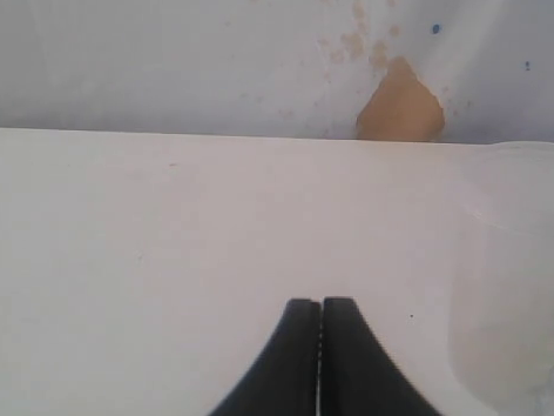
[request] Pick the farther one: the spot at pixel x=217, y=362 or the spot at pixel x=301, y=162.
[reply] the spot at pixel x=301, y=162
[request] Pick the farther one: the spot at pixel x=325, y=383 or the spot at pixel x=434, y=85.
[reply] the spot at pixel x=434, y=85
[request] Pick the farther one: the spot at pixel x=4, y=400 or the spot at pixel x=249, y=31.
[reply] the spot at pixel x=249, y=31
